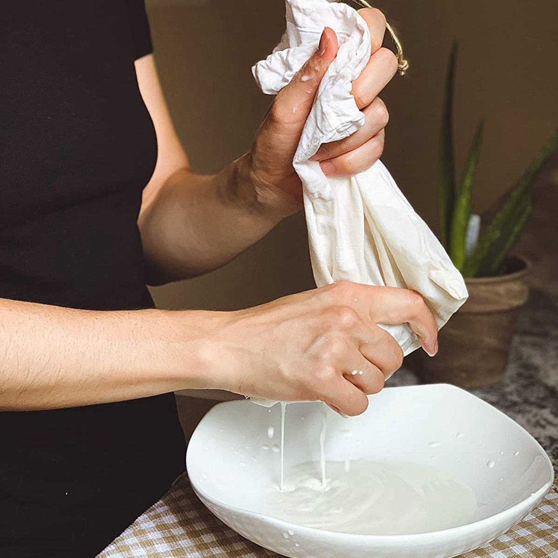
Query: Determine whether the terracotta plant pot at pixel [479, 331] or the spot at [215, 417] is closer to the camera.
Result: The spot at [215, 417].
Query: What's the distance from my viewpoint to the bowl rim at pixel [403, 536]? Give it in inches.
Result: 29.9 in.
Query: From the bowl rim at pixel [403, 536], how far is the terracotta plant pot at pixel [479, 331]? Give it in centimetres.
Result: 55.5 cm.
